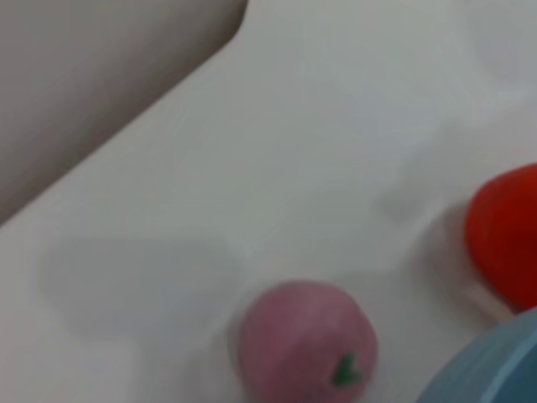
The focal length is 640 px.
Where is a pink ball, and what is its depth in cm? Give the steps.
Location: (308, 341)
Opposite edges: (240, 339), (375, 362)
Span in the image = √((375 − 240)² + (362 − 339)²) = 137 px
Real span ≈ 6.3 cm
Depth = focal length × real span / span in the image = 640 × 6.3 / 137 = 29.4 cm
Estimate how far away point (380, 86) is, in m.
0.396
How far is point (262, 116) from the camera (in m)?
0.388
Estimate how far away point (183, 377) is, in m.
0.322
